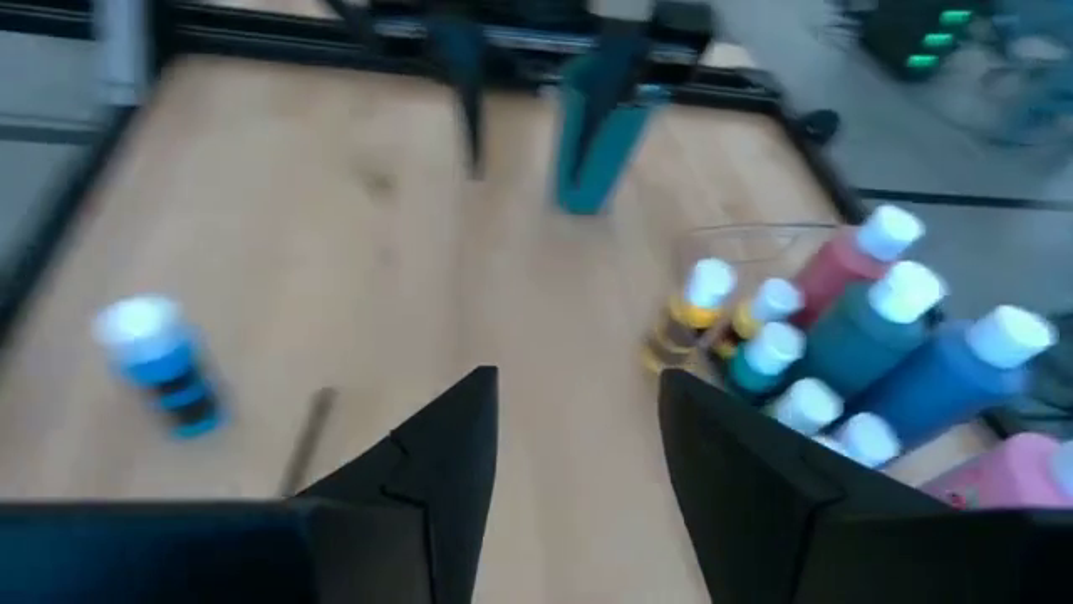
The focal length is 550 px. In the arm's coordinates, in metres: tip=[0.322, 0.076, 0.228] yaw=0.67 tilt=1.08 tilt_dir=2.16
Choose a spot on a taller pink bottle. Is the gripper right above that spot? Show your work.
Taller pink bottle: at (865, 249)
Spot straight below the gripper: below the image
Offset right in the image ~ 0.210 m
Offset up in the image ~ 0.181 m
Image right, in the arm's axes = (cos(yaw), sin(yaw)) = (cos(0.67), sin(0.67)) = (0.784, 0.621)
Image up, in the arm's axes = (-sin(yaw), cos(yaw)) = (-0.621, 0.784)
Move = offset right * image right + offset up * image up = 0.210 * (0.784, 0.621) + 0.181 * (-0.621, 0.784) = (0.052, 0.272) m
Target = tip + move = (0.322, 0.076) + (0.052, 0.272) = (0.374, 0.348) m
Distance to move = sqrt(0.052**2 + 0.272**2) = 0.277 m
Lined up (within 0.02 m)? 0.277 >= 0.02, so no
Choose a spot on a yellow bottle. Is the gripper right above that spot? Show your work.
Yellow bottle: at (691, 312)
Spot straight below the gripper: below the image
Offset right in the image ~ 0.122 m
Offset up in the image ~ 0.174 m
Image right, in the arm's axes = (cos(yaw), sin(yaw)) = (cos(0.67), sin(0.67)) = (0.784, 0.621)
Image up, in the arm's axes = (-sin(yaw), cos(yaw)) = (-0.621, 0.784)
Move = offset right * image right + offset up * image up = 0.122 * (0.784, 0.621) + 0.174 * (-0.621, 0.784) = (-0.012, 0.212) m
Target = tip + move = (0.322, 0.076) + (-0.012, 0.212) = (0.310, 0.288) m
Distance to move = sqrt((-0.012)**2 + 0.212**2) = 0.212 m
Lined up (within 0.02 m)? 0.212 >= 0.02, so no
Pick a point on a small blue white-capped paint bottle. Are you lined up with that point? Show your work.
Small blue white-capped paint bottle: at (143, 334)
Spot straight below the gripper: below the image
Offset right in the image ~ -0.179 m
Offset up in the image ~ 0.099 m
Image right, in the arm's axes = (cos(yaw), sin(yaw)) = (cos(0.67), sin(0.67)) = (0.784, 0.621)
Image up, in the arm's axes = (-sin(yaw), cos(yaw)) = (-0.621, 0.784)
Move = offset right * image right + offset up * image up = -0.179 * (0.784, 0.621) + 0.099 * (-0.621, 0.784) = (-0.202, -0.034) m
Target = tip + move = (0.322, 0.076) + (-0.202, -0.034) = (0.120, 0.042) m
Distance to move = sqrt((-0.202)**2 + (-0.034)**2) = 0.205 m
Lined up (within 0.02 m)? 0.205 >= 0.02, so no
